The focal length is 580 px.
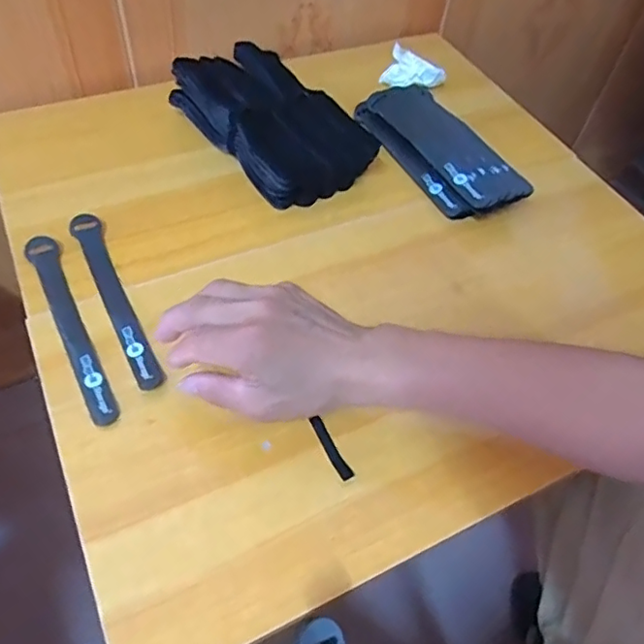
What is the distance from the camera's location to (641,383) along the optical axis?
13.33 inches

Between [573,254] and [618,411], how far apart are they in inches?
11.65

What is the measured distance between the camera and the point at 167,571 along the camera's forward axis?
1.199 feet

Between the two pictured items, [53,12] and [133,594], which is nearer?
[133,594]

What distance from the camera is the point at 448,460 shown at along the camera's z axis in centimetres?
42.1

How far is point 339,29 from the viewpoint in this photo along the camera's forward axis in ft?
2.549

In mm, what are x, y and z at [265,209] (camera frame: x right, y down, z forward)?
(-57, -113, 574)

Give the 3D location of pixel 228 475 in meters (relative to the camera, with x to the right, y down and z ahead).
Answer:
(-0.065, 0.107, 0.402)

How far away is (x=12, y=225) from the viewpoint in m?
0.528

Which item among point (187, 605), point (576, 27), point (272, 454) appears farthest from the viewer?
point (576, 27)

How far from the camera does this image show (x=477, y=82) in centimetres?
73.0

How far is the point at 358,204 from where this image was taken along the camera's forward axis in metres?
0.588

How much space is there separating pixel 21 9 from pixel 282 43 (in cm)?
30.2

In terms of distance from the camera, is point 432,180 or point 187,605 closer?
point 187,605

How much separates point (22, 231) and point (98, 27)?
256 millimetres

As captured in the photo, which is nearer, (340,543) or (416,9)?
(340,543)

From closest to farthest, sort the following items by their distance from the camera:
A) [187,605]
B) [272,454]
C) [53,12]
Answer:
[187,605]
[272,454]
[53,12]

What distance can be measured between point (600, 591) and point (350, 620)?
40.5cm

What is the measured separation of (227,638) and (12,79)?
0.604 meters

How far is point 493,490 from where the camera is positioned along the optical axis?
40.7 cm

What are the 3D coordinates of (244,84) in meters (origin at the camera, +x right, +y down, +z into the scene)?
(-0.079, -0.242, 0.588)

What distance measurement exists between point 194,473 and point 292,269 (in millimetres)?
205

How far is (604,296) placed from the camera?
1.869 ft
